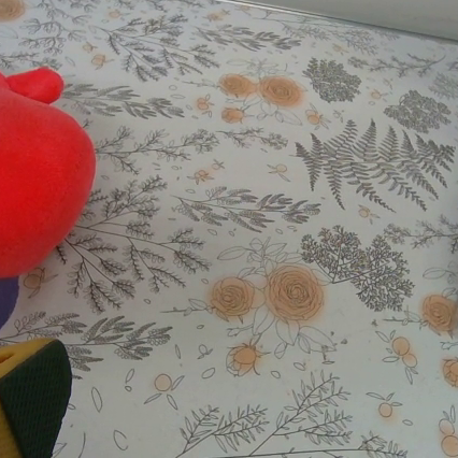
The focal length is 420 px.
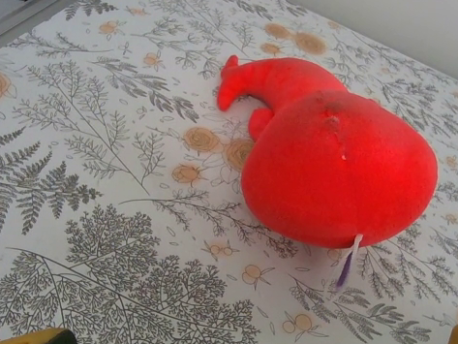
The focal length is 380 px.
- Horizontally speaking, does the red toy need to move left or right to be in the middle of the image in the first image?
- Right.
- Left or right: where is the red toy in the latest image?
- Right.
